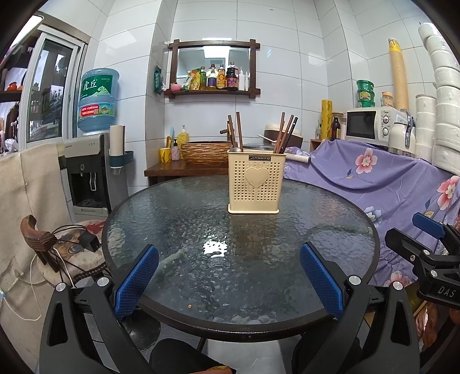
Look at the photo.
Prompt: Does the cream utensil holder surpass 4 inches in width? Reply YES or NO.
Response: YES

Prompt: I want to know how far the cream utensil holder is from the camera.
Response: ~16.7 inches

